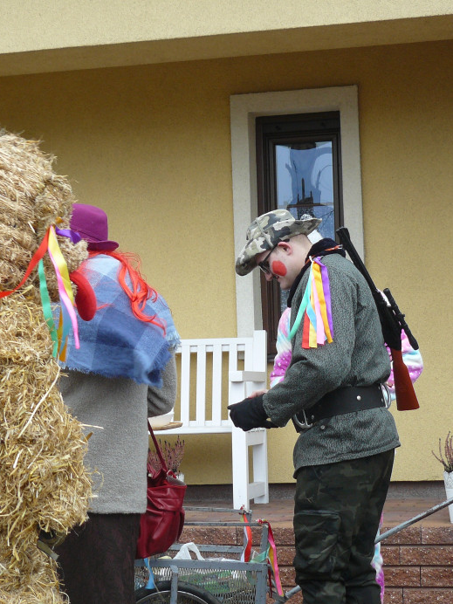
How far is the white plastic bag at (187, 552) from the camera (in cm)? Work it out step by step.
Edge pixels: (172, 558), (204, 558)
Physical size ≈ 14.2 cm
Apparent size = 204 - 172 = 32 px
Focal length ≈ 1020 px
Distance = focal length × physical size / apparent size = 1020 × 14.2 / 32 = 452.6 cm
